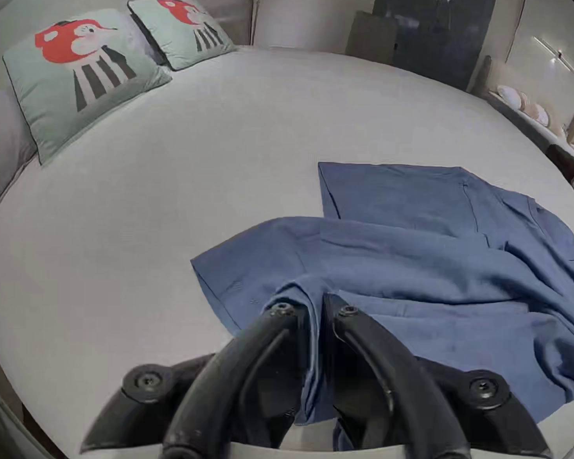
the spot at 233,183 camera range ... 23.3 cm
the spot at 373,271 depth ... 15.4 cm
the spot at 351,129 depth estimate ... 32.2 cm
